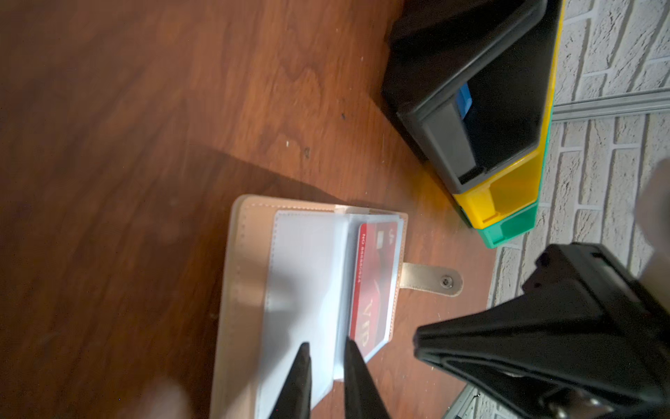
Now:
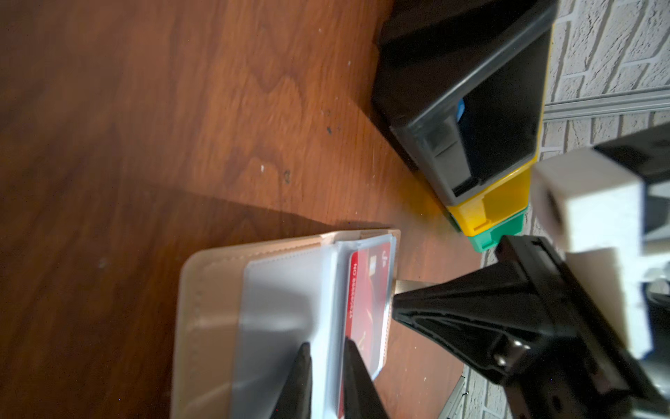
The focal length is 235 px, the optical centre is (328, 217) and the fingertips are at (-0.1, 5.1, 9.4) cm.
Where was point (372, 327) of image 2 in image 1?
[379, 298]
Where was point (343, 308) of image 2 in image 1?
[352, 273]
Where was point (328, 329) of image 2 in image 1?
[339, 290]
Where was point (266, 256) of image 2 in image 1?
[290, 210]
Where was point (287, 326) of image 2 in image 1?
[304, 277]
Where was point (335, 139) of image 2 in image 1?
[349, 124]
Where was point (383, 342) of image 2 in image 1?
[389, 318]
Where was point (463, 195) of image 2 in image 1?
[469, 183]
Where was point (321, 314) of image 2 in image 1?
[333, 273]
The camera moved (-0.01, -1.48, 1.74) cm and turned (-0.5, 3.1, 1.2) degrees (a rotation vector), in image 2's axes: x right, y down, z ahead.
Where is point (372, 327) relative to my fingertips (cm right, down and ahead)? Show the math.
Same point in image 1: (379, 298)
Lens distortion: small
Without the rotation = (379, 298) rotated by (0.5, -3.1, -1.2) degrees = (367, 294)
Shift in y = 294 - 327 = -33 px
Pixels from centre = 294 - 217 = 77 px
Depth = (focal length * move down - pixels from centre * move ahead) / shift = (235 * (-1.48) - 77 * 1.74) / (-33) = (-347.8 - 133.98) / (-33) = -481.78 / (-33) = 14.6 cm
Right of the camera: about 2.7 cm
Down from the camera: about 6.4 cm
Offset = (right, down, depth) - fingertips = (2.7, 6.4, 14.6) - (-0.1, 5.1, 9.4) = (2.8, 1.3, 5.2) cm
Would the fingertips close on that exact spot? no
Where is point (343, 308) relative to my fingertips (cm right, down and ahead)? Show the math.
Same point in image 1: (352, 273)
Lens distortion: small
Without the rotation = (352, 273) rotated by (0.5, -3.1, -1.2) degrees = (340, 270)
Shift in y = 270 - 308 = -38 px
Pixels from centre = 270 - 217 = 53 px
Depth = (focal length * move down - pixels from centre * move ahead) / shift = (235 * (-1.48) - 53 * 1.74) / (-38) = (-347.8 - 92.22) / (-38) = -440.02 / (-38) = 11.6 cm
Right of the camera: about 0.7 cm
Down from the camera: about 4.2 cm
Offset = (right, down, depth) - fingertips = (0.7, 4.2, 11.6) - (-0.1, 5.1, 9.4) = (0.8, -0.9, 2.2) cm
Would the fingertips close on that exact spot? no
